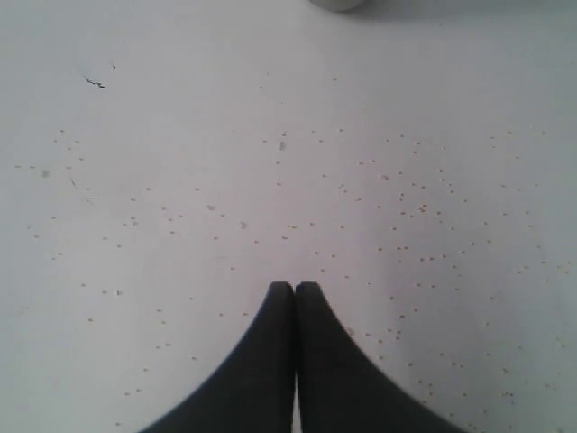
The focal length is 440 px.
### does the camera sit more than 60 centimeters from the point at (76, 205)
no

### What distance is the point at (67, 19) from the camera at? Use centimetres. Leave out the unit.
30.9

### How far into the scene is the point at (435, 251), counting from the camera? Use centimetres. Leave out the unit.
28.3

### What is the Euclidean distance between the point at (435, 251) and the point at (508, 274)? Use centimetres. Leave out the unit.
4.7

### Distance of the point at (508, 106) relative to the point at (384, 154)? Use centimetres. Leave out the unit.
9.8

